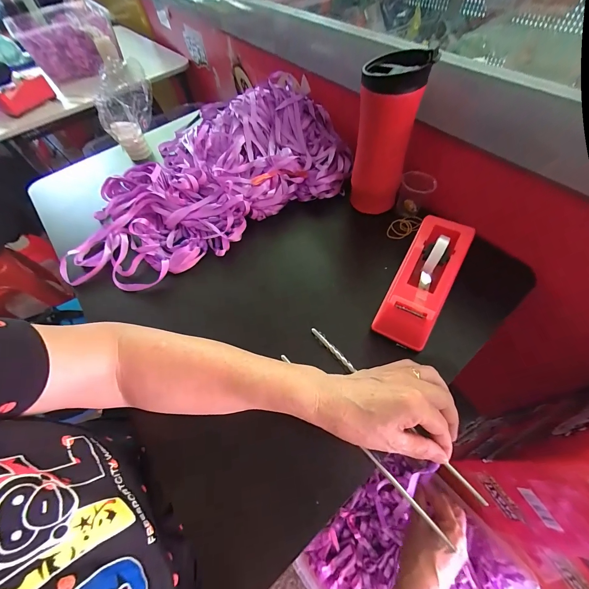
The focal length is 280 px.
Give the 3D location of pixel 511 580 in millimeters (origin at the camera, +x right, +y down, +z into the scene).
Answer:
(370, 488, 470)

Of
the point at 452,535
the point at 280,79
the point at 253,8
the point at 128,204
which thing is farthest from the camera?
the point at 253,8

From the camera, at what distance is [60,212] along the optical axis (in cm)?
146.6

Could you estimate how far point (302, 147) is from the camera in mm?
496

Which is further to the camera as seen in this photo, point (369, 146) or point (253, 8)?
point (253, 8)

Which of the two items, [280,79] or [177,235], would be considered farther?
[280,79]

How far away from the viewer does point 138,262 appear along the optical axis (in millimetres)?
437

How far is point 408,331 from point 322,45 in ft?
2.16

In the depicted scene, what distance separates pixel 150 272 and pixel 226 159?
0.772ft

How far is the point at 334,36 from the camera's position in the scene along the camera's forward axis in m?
0.55

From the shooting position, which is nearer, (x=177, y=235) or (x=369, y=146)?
(x=369, y=146)

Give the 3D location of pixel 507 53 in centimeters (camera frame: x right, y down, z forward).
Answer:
(43.9, -49.5, 56.8)

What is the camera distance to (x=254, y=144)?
1.630ft

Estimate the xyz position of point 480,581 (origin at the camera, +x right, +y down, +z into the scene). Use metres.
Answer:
(0.316, 0.487, 0.468)

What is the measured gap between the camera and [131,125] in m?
0.58

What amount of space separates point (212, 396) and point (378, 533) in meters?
0.49

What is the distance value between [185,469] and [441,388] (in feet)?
0.93

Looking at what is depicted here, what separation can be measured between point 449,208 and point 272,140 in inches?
12.89

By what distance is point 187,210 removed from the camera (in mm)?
457

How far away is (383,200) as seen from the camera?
0.43 meters

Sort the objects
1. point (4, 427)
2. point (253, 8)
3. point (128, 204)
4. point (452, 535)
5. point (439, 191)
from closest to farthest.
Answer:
point (4, 427) < point (452, 535) < point (439, 191) < point (128, 204) < point (253, 8)

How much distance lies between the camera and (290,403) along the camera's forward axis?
9.90 inches

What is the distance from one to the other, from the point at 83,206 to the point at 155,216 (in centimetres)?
133.3
